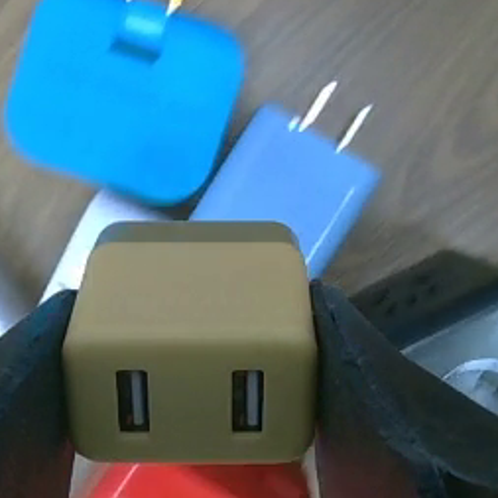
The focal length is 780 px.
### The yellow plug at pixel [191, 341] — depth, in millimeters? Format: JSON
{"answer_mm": 119}

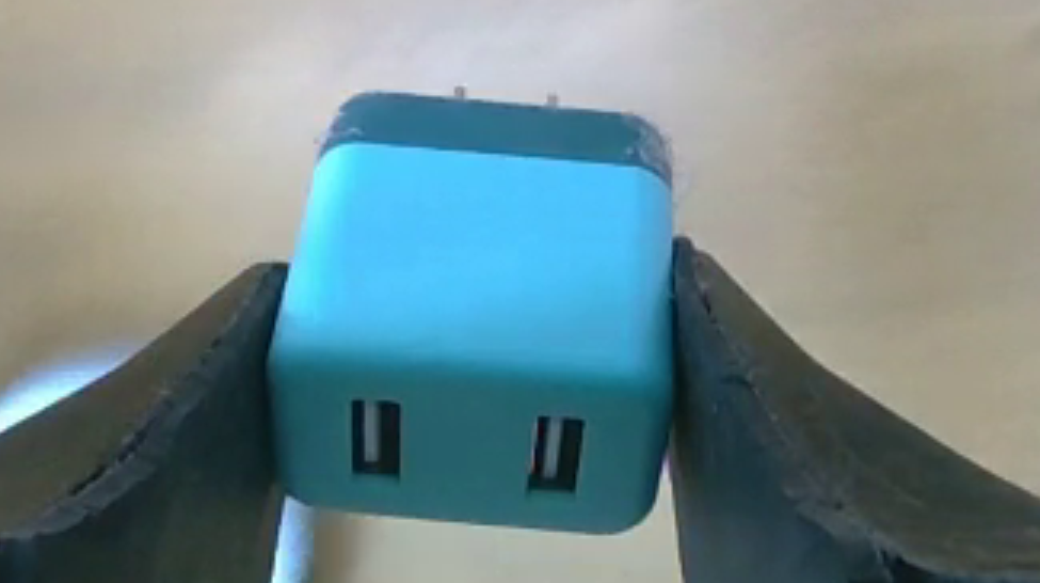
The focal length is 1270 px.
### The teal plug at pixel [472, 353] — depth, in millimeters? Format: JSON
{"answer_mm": 120}

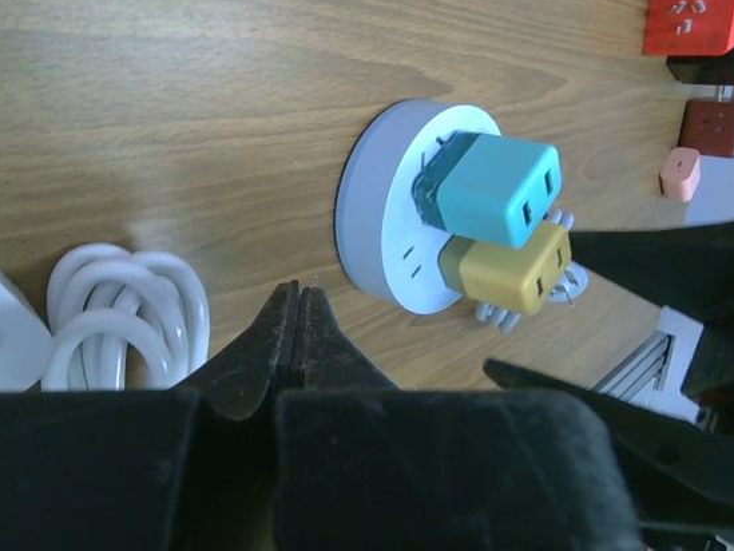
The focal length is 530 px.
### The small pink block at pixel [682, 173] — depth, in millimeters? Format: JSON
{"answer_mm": 542}

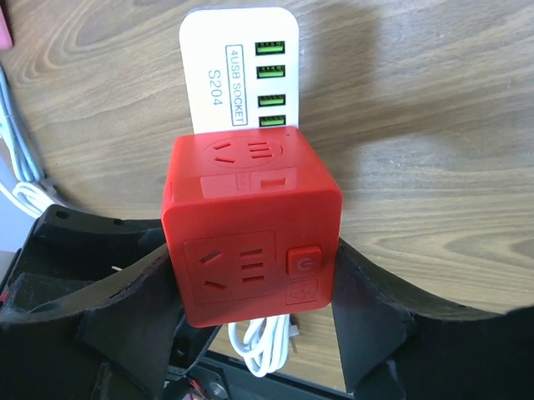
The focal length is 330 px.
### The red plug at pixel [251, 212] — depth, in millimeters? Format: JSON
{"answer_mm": 108}

